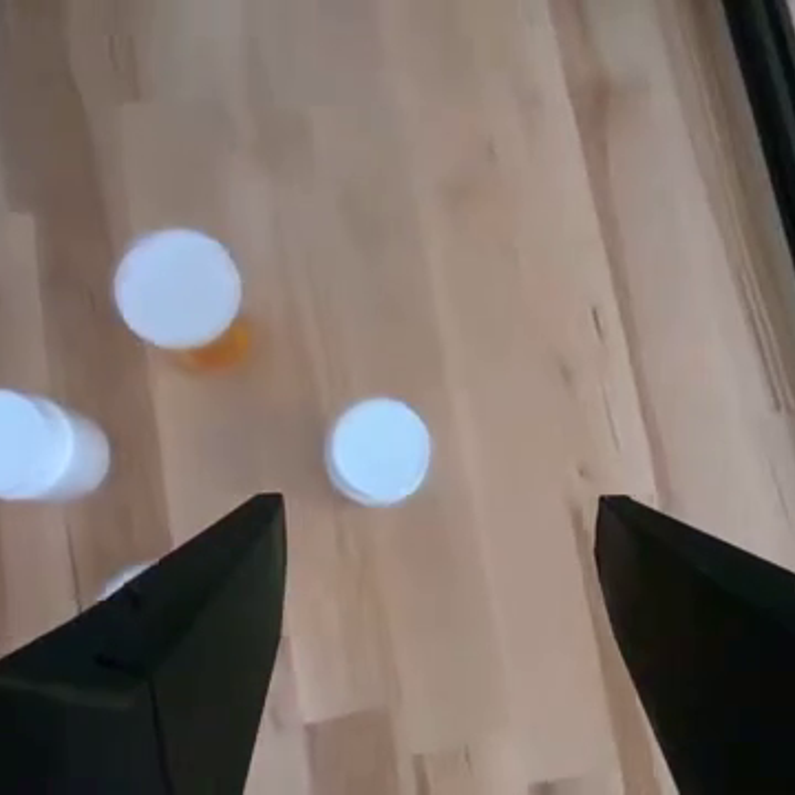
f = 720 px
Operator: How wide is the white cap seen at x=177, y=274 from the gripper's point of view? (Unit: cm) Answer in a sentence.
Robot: Side to side, the width of the white cap seen at x=177, y=274 is about 4.5 cm.
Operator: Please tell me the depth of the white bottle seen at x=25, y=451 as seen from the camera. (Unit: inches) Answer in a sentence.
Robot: The estimated depth of the white bottle seen at x=25, y=451 from the camera is 9.7 in.
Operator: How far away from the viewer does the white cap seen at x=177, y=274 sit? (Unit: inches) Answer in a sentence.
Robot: In this image, the depth of the white cap seen at x=177, y=274 is roughly 10.4 in.
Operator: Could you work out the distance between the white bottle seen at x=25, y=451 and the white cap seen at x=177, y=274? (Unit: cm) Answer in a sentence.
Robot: The vector from the white bottle seen at x=25, y=451 to the white cap seen at x=177, y=274 has a length of 8.2 cm.
